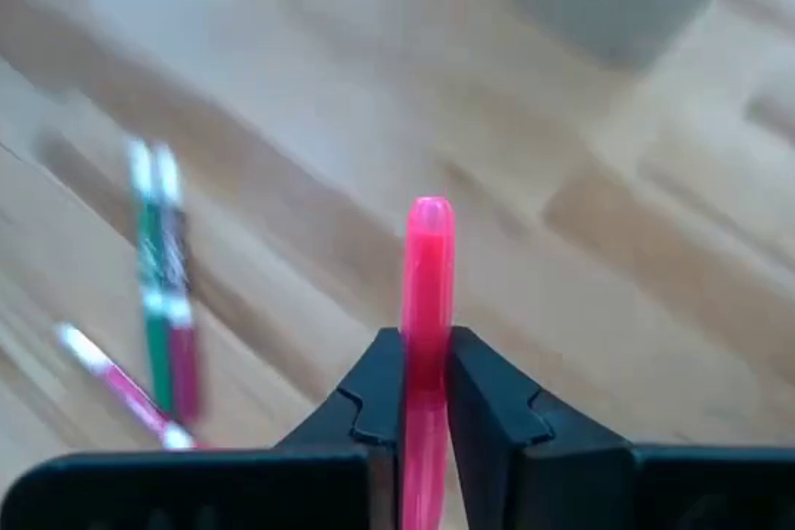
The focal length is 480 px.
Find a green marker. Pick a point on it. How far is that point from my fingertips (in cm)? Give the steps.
Where the fingertips would meet: at (429, 346), depth ≈ 10.9 cm
Green marker: at (146, 184), depth ≈ 25.3 cm
Ahead = object depth - fingertip depth = 25.3 - 10.9 = 14.4 cm
Right of the fingertips ≈ -13.6 cm
Down from the fingertips ≈ -6.1 cm
Total distance = sqrt(ahead^2 + right^2 + down^2) = sqrt(14.4^2 + (-13.6)^2 + (-6.1)^2) = 20.7 cm
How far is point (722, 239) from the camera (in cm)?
20.7
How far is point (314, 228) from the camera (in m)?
0.239
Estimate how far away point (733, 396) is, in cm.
19.7
